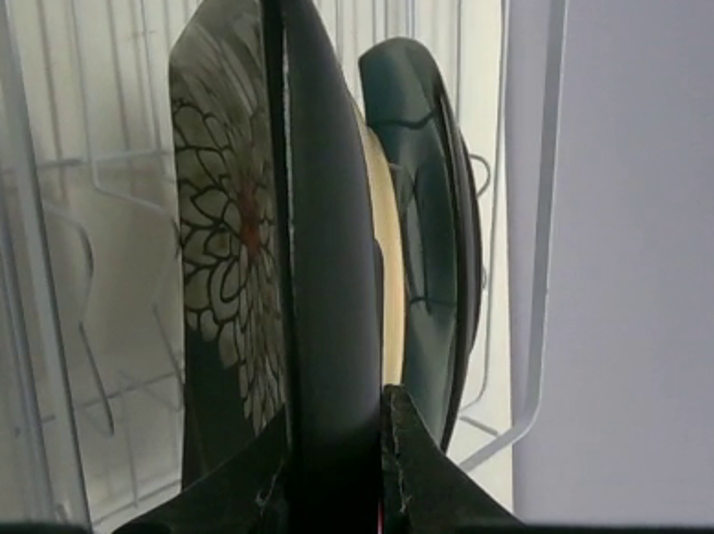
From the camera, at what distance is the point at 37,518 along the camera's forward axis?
33.6 cm

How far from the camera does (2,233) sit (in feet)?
1.001

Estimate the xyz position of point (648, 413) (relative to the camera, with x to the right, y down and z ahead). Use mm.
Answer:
(239, 120, 577)

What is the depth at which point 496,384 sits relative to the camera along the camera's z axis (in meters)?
0.651

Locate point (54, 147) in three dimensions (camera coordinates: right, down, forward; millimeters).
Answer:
(-130, -51, 315)

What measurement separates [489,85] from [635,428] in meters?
0.306

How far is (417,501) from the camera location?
0.083 meters

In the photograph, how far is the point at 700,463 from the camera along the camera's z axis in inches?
22.05

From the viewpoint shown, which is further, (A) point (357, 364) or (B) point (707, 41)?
(B) point (707, 41)

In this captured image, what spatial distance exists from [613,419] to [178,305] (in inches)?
15.76

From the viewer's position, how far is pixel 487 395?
0.642m

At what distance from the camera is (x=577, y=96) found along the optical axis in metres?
0.528

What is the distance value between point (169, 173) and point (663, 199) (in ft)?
1.131

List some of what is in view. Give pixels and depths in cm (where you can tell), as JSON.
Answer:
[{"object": "cream plate", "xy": [391, 268]}, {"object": "rack", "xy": [555, 145], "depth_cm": 54.5}, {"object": "teal plate", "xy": [430, 199], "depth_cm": 25.1}]

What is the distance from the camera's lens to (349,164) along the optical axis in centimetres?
11.9

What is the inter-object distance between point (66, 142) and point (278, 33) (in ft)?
0.760

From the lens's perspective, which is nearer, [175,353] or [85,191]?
[85,191]

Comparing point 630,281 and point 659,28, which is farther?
point 630,281
